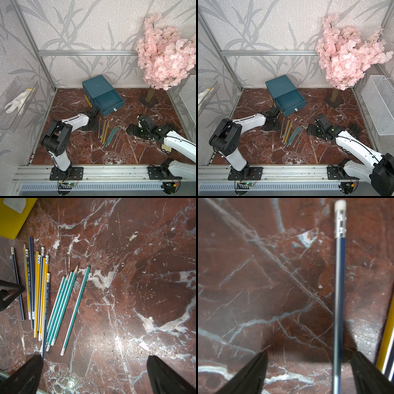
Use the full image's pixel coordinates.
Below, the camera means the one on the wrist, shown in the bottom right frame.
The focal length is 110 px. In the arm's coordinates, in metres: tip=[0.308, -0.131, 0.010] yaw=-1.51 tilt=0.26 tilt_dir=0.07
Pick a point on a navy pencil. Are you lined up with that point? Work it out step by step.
Navy pencil: at (339, 291)
Where the gripper would land: (309, 356)
Error right in the image ≈ 0.022 m
Error up in the image ≈ 0.055 m
Image right, in the arm's axes = (cos(yaw), sin(yaw)) = (cos(-1.51), sin(-1.51)) = (0.061, -0.998)
Image up, in the arm's axes = (-sin(yaw), cos(yaw)) = (0.998, 0.061)
Move = error right · image right + error up · image up = 0.022 · (0.061, -0.998) + 0.055 · (0.998, 0.061) = (0.056, -0.019) m
Target = tip + move = (0.308, -0.131) + (0.056, -0.019) = (0.364, -0.150) m
Length of the move = √(0.056² + (-0.019)²) = 0.059 m
Lined up (within 0.02 m)? 0.059 ≥ 0.02, so no
